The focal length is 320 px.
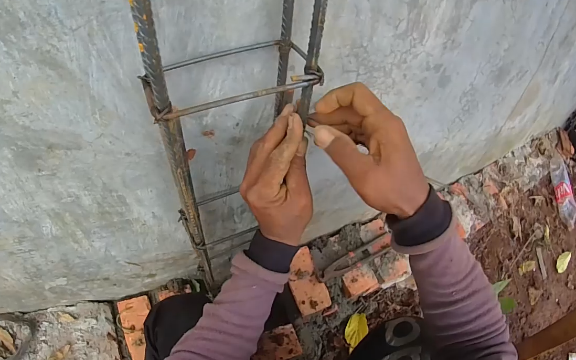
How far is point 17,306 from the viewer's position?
0.503m

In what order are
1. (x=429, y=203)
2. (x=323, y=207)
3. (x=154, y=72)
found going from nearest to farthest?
(x=154, y=72) → (x=429, y=203) → (x=323, y=207)

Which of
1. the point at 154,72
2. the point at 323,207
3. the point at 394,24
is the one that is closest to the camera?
the point at 154,72

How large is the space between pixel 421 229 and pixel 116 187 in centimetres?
35.9

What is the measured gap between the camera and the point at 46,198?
0.329 meters

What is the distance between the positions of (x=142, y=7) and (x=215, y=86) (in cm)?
16.6

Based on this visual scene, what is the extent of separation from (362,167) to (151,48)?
7.11 inches

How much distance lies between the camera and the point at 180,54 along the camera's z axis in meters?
0.270

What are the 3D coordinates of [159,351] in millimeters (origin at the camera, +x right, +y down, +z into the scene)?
(-198, 279, 437)

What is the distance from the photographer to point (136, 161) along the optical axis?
355 millimetres

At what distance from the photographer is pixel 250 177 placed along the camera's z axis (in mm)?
329

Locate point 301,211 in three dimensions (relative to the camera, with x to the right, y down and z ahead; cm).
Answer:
(1.4, 3.2, 33.1)

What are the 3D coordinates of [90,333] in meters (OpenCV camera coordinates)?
(-0.432, 0.354, 0.567)

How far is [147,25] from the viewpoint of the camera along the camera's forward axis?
0.163 meters

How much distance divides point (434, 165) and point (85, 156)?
74.2 cm

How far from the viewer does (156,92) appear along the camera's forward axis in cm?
20.6

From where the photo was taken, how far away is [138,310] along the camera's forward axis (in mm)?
627

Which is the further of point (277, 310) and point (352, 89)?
point (277, 310)

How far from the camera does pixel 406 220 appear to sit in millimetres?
276

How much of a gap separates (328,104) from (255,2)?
116 mm

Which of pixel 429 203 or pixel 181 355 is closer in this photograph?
pixel 429 203

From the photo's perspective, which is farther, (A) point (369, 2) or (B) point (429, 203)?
(A) point (369, 2)

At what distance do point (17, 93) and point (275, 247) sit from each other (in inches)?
12.16
